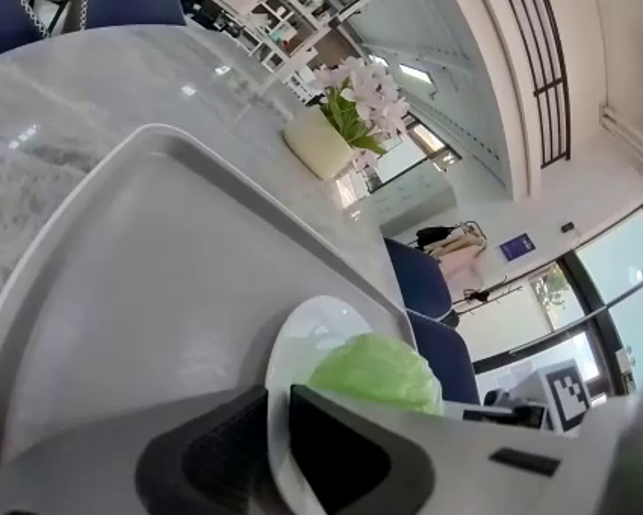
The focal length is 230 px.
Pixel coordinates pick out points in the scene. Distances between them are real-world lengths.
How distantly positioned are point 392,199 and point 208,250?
4257 millimetres

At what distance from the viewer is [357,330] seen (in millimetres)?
159

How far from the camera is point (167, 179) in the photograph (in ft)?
0.372

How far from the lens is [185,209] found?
0.116 m

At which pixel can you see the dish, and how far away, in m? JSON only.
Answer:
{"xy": [312, 343], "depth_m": 0.127}

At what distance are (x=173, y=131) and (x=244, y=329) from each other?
0.127m

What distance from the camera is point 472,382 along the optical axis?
0.409m

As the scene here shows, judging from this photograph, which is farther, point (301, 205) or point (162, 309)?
point (301, 205)

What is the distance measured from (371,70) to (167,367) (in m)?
0.416

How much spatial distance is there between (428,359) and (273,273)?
0.433 m

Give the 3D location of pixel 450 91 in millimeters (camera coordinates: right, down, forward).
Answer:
(2230, -2765, 3287)

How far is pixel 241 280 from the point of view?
5.05 inches

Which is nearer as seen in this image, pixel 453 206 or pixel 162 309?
pixel 162 309

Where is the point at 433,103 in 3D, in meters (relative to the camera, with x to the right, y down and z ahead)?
(2.464, -3.258, 4.345)

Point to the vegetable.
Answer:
[372,371]

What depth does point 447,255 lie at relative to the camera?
2.921m

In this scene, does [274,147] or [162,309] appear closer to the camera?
[162,309]

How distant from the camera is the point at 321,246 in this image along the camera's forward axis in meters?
0.212

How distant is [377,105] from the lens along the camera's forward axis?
301 millimetres
